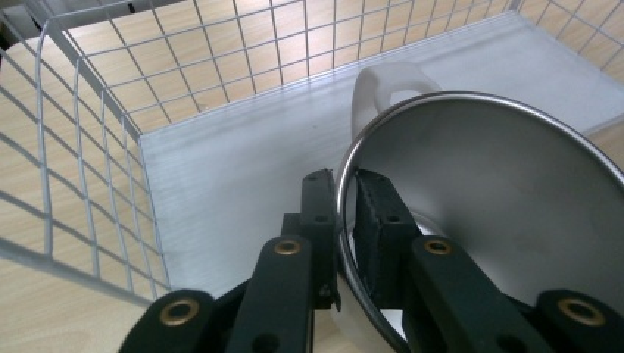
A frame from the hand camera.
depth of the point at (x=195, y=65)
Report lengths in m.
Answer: 0.324 m, roughly.
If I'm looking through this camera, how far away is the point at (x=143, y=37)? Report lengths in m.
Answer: It's about 0.352 m away.
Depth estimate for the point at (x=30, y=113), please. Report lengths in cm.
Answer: It's about 13.0 cm away.
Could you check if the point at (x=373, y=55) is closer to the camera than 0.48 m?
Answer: Yes
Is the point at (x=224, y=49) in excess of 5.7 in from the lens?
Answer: Yes
